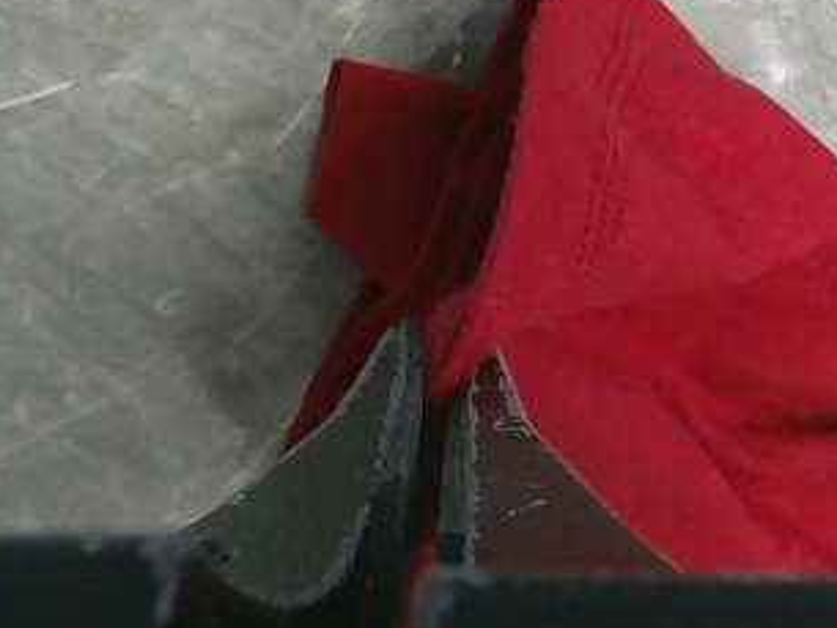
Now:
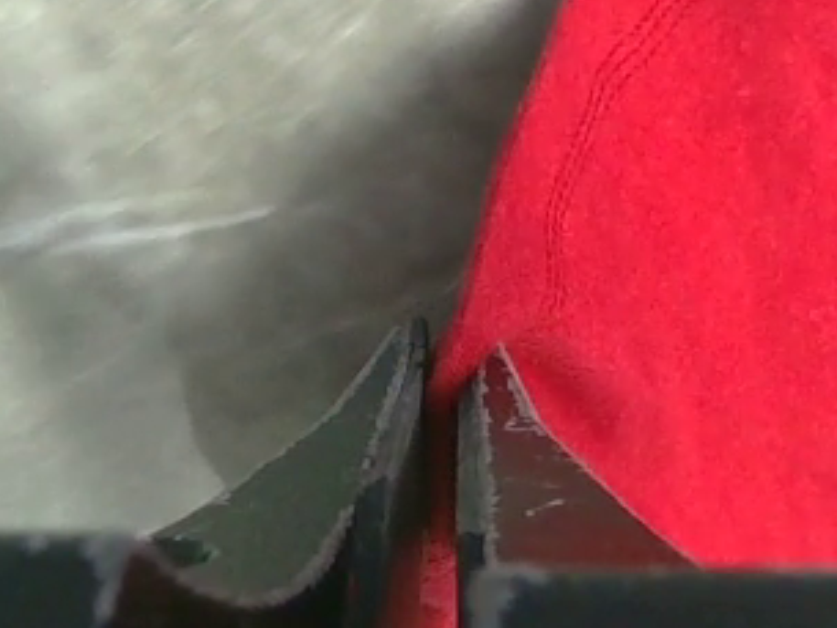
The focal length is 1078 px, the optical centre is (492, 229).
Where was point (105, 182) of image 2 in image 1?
out of view
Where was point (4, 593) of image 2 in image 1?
on the gripper
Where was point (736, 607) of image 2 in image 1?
on the gripper
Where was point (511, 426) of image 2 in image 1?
on the gripper
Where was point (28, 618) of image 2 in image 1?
on the gripper
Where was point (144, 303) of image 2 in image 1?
out of view
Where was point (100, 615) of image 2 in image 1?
on the gripper
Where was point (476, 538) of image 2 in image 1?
on the gripper
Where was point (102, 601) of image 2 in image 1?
on the gripper
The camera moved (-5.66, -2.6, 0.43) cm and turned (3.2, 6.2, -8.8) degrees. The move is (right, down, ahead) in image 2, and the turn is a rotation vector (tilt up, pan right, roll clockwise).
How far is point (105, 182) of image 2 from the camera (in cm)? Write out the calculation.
In image 1: out of view, so can't triangulate
Depth ≈ 16.8 cm
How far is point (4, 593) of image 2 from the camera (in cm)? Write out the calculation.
In image 1: it moves with the camera, so can't triangulate
Depth ≈ 3.3 cm
